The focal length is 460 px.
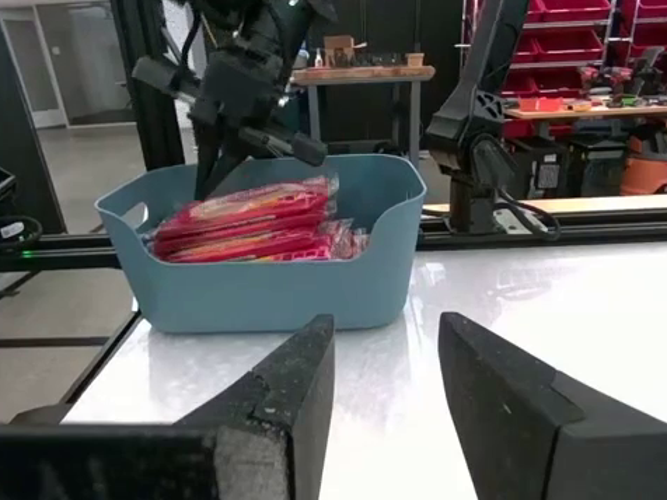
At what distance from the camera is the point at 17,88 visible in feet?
8.41

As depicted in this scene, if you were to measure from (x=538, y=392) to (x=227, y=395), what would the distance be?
0.04m

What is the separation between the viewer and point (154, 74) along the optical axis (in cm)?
40.5

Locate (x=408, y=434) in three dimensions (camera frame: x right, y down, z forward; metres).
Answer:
(0.047, 0.115, 0.280)

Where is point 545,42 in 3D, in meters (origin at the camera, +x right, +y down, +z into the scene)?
(1.651, -1.613, 3.481)

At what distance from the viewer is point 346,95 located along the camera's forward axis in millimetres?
2689

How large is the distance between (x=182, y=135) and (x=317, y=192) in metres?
0.19

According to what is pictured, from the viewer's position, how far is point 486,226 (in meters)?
0.53

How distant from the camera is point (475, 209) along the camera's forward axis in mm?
526

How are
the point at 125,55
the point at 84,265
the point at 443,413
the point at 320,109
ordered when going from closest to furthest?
the point at 443,413 < the point at 125,55 < the point at 84,265 < the point at 320,109

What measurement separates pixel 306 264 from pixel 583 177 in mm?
2628

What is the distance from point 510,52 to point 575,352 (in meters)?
0.33

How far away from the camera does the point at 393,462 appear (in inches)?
10.33

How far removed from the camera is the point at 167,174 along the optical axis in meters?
0.47

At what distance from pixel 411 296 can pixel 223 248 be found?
0.18 metres

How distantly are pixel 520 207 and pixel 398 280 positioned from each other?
0.883 feet

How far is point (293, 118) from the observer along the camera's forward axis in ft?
7.83

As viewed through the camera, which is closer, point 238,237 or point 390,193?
point 238,237

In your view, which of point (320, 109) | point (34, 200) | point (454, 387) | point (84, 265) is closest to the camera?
point (454, 387)

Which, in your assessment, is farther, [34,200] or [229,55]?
[34,200]

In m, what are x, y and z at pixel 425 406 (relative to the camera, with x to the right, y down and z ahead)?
(0.062, 0.105, 0.302)

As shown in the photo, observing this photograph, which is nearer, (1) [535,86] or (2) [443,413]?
(2) [443,413]

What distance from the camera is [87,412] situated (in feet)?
1.03
